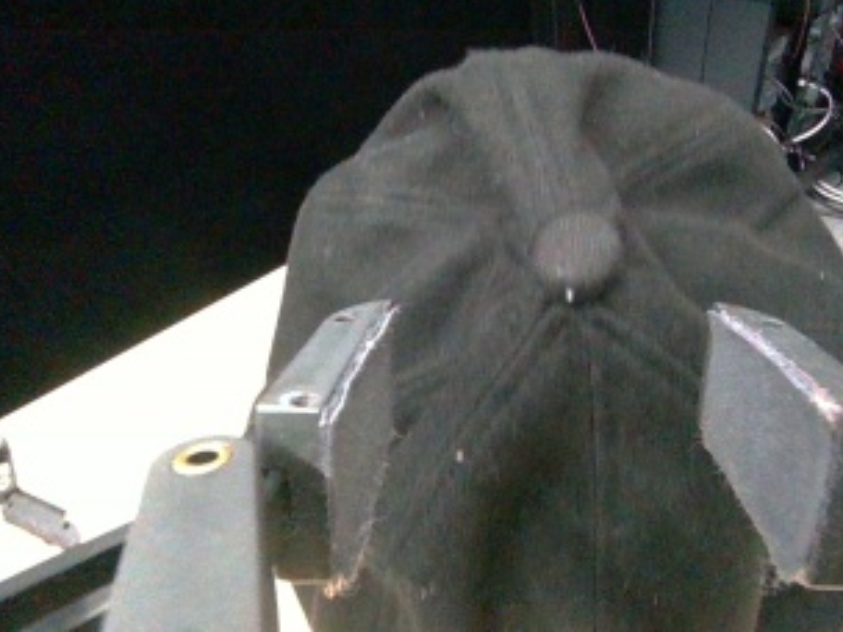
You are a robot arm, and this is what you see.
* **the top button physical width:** 1.9 centimeters
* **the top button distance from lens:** 13.0 centimeters
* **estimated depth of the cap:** 13.0 centimeters
